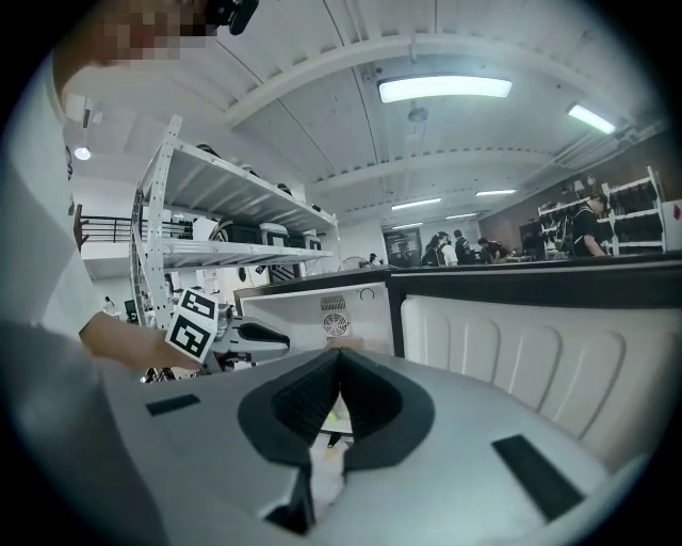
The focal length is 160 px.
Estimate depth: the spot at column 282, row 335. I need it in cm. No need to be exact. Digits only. 28
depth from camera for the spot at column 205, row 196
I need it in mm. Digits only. 804
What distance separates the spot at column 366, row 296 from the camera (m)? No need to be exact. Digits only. 0.51
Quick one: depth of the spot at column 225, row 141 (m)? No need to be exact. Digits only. 1.12
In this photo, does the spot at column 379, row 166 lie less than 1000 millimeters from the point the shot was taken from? no
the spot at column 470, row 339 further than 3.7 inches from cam yes
